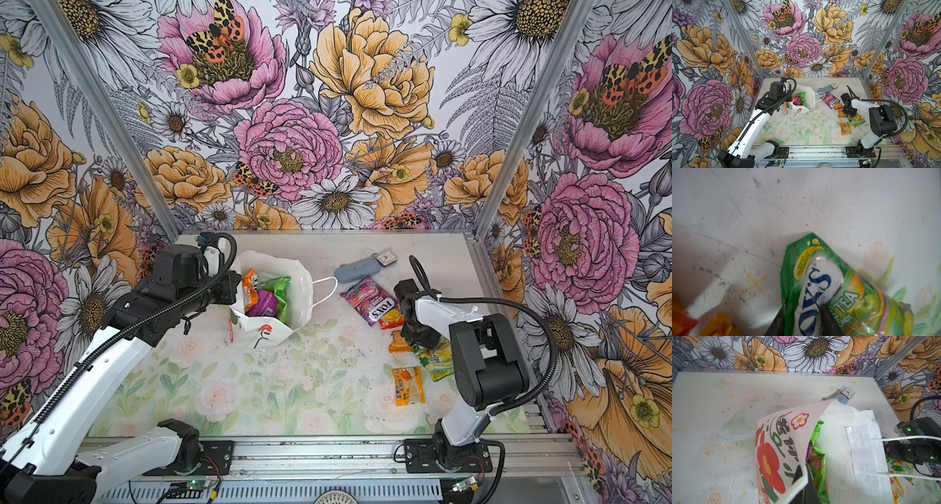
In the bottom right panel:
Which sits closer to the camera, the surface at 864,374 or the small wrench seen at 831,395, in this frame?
Pretty sure it's the small wrench seen at 831,395.
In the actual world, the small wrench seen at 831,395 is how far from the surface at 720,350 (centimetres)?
Straight line: 55.3 cm.
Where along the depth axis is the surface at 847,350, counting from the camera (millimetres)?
The depth is 522 mm.
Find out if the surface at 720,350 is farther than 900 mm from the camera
Nope.
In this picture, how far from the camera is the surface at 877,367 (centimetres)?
Estimated at 69.4 cm.
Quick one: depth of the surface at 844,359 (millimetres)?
It's about 572 mm away.
